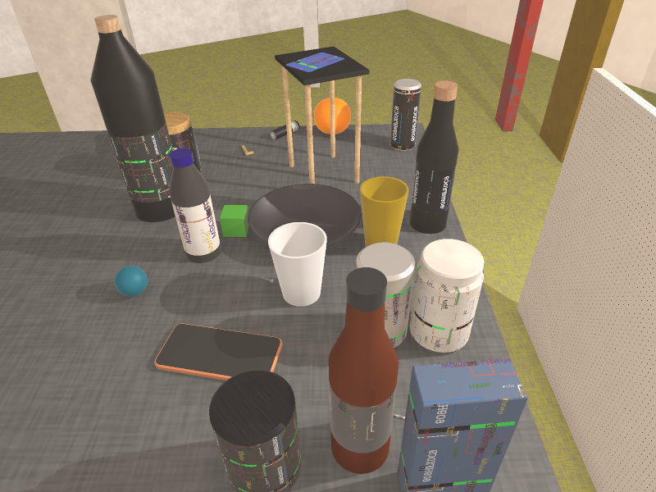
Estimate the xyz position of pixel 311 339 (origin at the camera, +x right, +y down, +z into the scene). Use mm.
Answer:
(-21, 118, 609)

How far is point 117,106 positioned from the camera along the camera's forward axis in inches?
27.11

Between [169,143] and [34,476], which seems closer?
[34,476]

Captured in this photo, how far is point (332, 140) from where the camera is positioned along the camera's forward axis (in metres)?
0.956

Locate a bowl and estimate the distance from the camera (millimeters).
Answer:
[306,208], 826 millimeters

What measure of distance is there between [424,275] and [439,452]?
0.663 feet

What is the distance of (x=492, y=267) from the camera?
1.637 metres

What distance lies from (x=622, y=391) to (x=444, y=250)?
671 millimetres

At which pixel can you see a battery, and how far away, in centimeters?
(283, 130), 104.4 centimeters

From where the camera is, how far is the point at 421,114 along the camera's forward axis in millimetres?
2622

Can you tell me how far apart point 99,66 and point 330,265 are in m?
0.427

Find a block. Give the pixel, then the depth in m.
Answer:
(234, 220), 0.759 m

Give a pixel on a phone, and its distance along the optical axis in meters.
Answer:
(216, 352), 0.587 meters

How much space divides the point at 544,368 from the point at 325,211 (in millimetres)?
860

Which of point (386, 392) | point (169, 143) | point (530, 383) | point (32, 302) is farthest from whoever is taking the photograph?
point (530, 383)

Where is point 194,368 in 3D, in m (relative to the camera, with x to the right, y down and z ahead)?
(-0.157, 0.144, 0.568)

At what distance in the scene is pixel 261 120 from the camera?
259.9 cm

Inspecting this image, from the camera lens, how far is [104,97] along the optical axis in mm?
684

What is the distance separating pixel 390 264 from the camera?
53.4 cm

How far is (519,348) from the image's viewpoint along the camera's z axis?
4.483 ft

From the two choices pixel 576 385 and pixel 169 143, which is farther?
pixel 576 385
